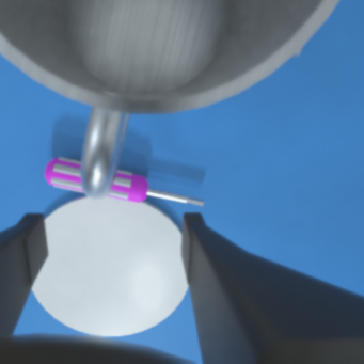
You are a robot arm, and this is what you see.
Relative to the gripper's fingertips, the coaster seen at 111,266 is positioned 0.01 m to the left, 0.06 m down and 0.05 m forward.
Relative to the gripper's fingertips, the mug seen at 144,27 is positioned 0.01 m to the right, 0.08 m up and 0.06 m forward.
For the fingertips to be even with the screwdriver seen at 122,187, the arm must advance 0.04 m.
